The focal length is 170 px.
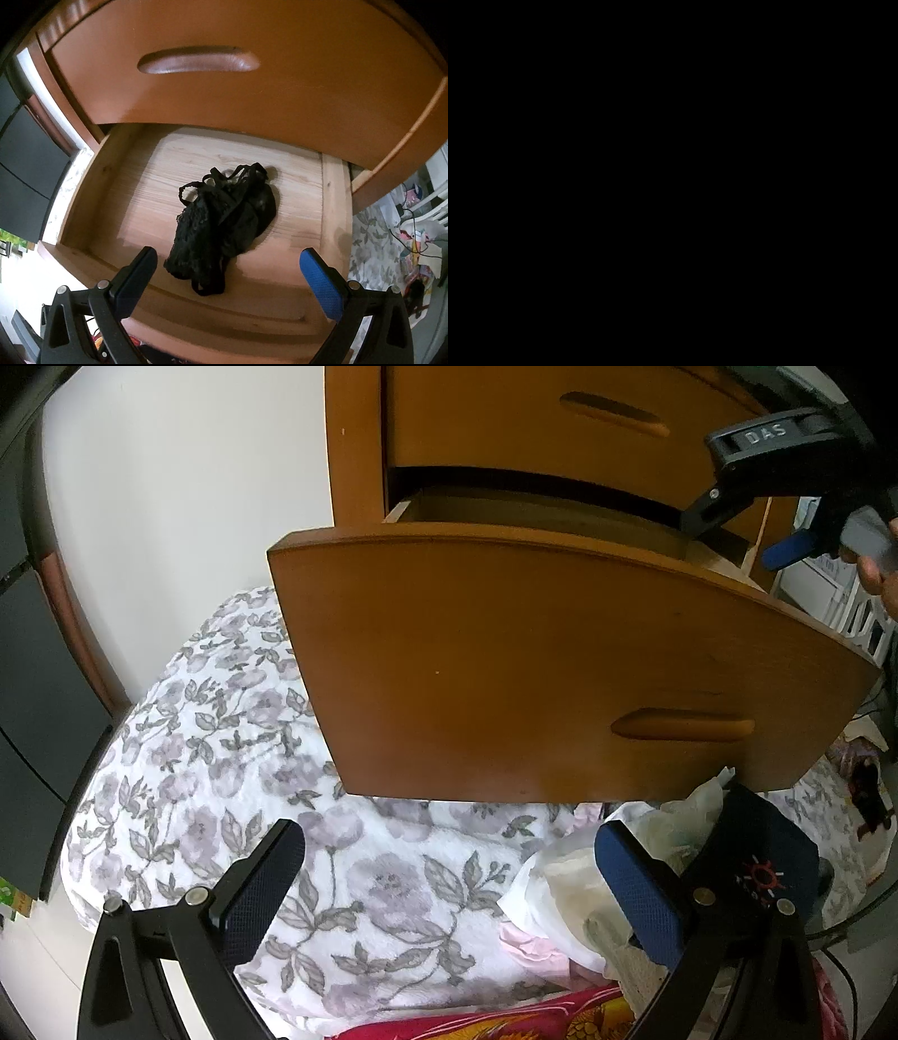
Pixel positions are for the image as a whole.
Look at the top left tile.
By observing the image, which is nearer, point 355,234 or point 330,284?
point 330,284

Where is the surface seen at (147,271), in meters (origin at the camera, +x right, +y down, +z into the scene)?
(-0.049, 0.046, 0.090)

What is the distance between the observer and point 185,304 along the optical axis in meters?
0.162

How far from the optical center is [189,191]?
0.802 ft

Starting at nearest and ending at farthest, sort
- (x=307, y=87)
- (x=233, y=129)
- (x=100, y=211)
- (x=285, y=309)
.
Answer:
1. (x=307, y=87)
2. (x=233, y=129)
3. (x=285, y=309)
4. (x=100, y=211)

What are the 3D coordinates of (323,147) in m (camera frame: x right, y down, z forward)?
(0.092, -0.048, 0.141)

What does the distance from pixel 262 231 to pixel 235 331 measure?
0.130 meters

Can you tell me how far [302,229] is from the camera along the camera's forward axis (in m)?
0.219

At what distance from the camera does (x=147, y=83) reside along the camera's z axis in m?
0.120

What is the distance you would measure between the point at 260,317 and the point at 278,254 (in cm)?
8.6

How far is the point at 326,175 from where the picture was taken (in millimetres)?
237

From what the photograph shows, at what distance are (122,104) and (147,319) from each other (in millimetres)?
218

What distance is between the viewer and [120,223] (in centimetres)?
22.4

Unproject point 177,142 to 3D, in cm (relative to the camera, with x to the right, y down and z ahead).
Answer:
(-8.7, -9.7, 28.2)

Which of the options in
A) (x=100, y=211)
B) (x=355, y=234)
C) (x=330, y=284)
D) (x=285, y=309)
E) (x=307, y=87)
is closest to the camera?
(x=330, y=284)

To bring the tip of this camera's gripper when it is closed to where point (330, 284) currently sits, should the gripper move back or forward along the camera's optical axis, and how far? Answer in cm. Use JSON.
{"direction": "back", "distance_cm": 6.2}

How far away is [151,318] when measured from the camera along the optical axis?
11.1 cm

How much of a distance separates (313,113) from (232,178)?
0.154 metres

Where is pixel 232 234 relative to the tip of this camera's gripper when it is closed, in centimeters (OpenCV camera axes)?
(0.4, 0.8, 7.3)

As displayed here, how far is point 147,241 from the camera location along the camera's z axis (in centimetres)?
21.5

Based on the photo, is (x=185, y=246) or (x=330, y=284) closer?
(x=330, y=284)

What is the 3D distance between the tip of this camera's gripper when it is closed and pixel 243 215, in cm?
8.1

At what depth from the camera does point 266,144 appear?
278 mm

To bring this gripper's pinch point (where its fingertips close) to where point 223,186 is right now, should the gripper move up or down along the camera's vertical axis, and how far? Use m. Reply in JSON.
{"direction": "up", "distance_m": 0.051}

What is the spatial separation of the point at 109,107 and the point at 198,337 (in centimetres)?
25.7

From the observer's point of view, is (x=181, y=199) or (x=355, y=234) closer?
(x=181, y=199)

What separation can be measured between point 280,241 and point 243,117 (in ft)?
0.524
